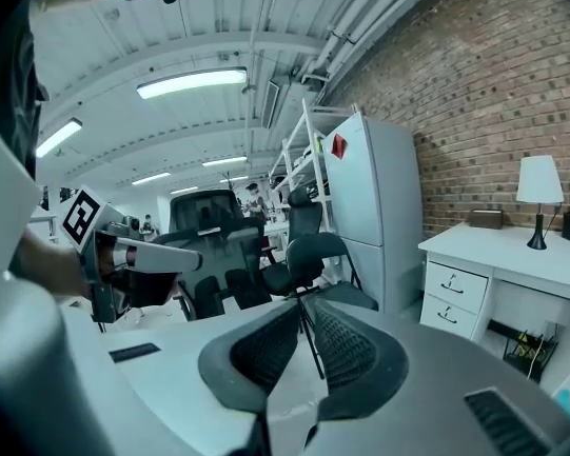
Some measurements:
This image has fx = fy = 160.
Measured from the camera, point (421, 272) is 42.8 inches away.
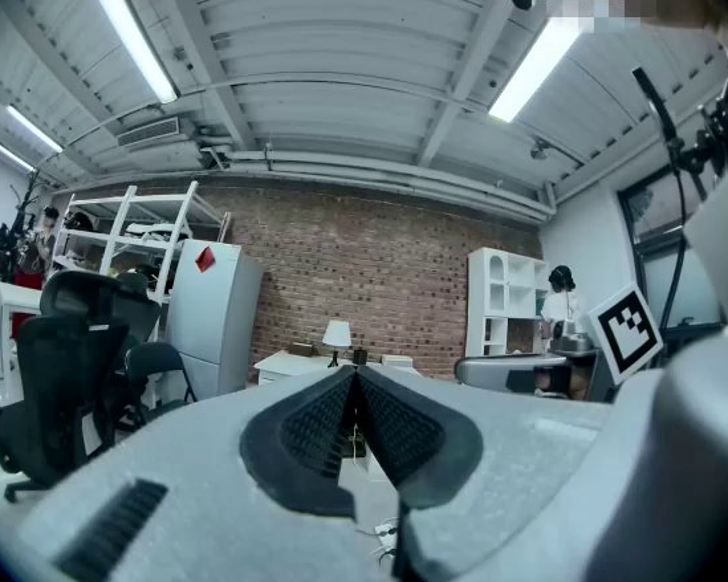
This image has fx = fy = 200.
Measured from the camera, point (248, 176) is 78.0 inches away.
